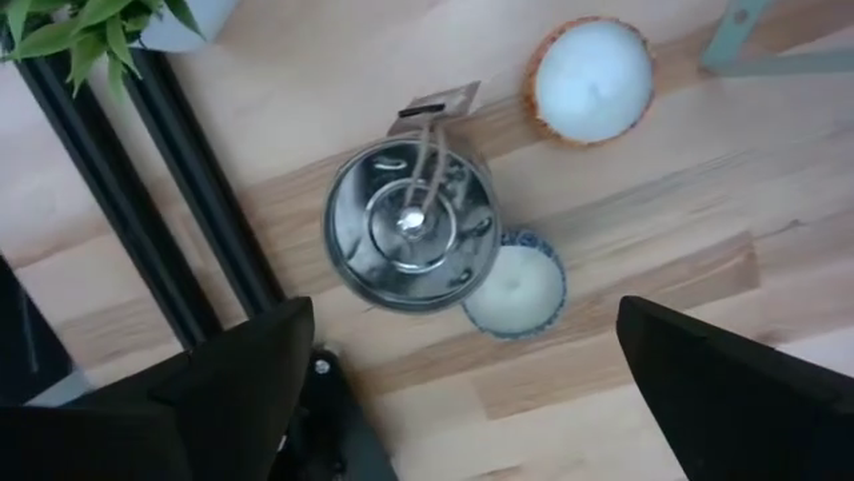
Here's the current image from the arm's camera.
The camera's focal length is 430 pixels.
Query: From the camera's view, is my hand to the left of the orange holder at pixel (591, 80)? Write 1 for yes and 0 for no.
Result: 1
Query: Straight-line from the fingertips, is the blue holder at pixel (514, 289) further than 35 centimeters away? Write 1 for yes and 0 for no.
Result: 0
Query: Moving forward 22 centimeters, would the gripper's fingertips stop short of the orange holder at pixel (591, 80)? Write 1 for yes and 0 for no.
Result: 0
